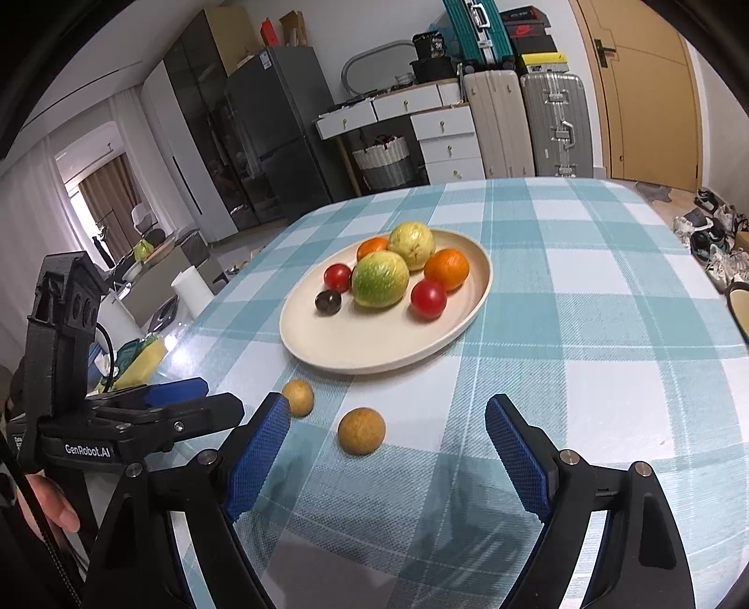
Which of the two gets the larger horizontal pixel coordinate, the tomato at column 427, row 294 or the yellow-green fruit at column 300, row 396? -> the tomato
Which side of the yellow-green fruit at column 300, row 396, left or right from the camera's view, can a gripper come in from sideways with no risk of bumping the tomato at column 427, row 294? -> left
